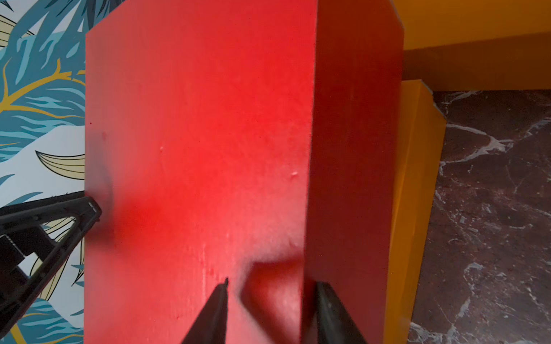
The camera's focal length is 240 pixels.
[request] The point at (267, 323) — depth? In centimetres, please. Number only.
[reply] 9.5
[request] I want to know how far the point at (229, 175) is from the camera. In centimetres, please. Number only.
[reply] 10.7
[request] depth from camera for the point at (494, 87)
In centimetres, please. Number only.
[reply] 24.9
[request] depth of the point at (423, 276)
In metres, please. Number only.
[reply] 0.288
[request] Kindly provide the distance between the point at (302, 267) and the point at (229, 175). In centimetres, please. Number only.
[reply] 4.6
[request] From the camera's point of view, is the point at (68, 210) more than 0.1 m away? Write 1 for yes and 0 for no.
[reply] 1
